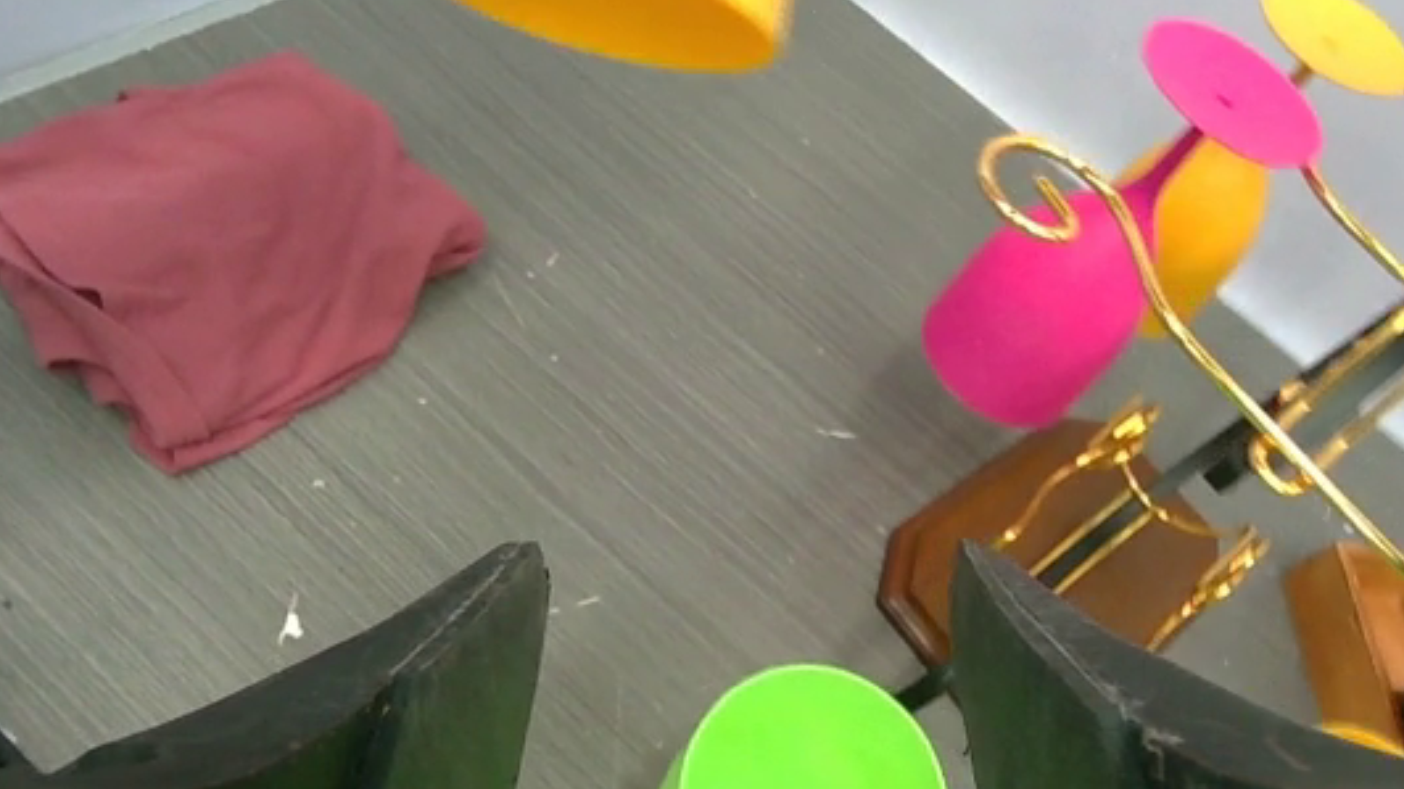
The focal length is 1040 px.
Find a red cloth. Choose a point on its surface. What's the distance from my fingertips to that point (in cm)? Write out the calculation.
Where the fingertips would meet: at (743, 569), depth ≈ 14.9 cm
Red cloth: at (220, 246), depth ≈ 48.9 cm
Ahead = object depth - fingertip depth = 48.9 - 14.9 = 34.0 cm
Right of the fingertips ≈ -25.4 cm
Down from the fingertips ≈ -11.2 cm
Total distance = √(ahead² + right² + down²) = √(34.0² + (-25.4)² + (-11.2)²) = 43.9 cm
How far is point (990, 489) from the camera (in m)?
0.577
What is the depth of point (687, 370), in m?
0.571
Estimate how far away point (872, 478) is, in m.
0.572
